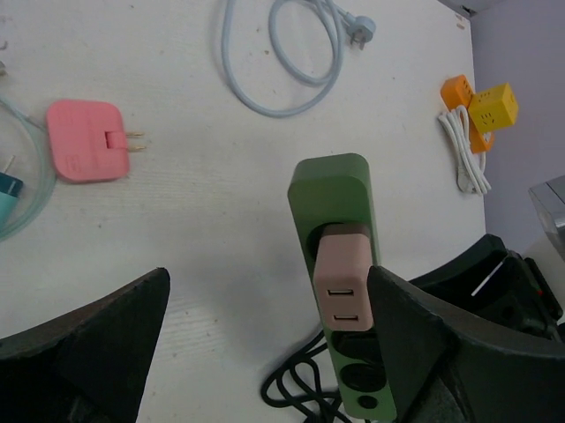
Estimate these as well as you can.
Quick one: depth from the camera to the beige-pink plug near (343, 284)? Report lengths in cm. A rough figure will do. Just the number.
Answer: 16
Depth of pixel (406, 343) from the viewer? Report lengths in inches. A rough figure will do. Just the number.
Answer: 4
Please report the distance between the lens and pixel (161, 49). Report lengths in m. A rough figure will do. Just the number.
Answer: 0.33
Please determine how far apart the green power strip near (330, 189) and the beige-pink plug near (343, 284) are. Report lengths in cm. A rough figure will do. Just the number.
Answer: 5
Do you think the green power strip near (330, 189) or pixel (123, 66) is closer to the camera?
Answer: green power strip near (330, 189)
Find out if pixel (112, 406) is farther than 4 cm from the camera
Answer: yes
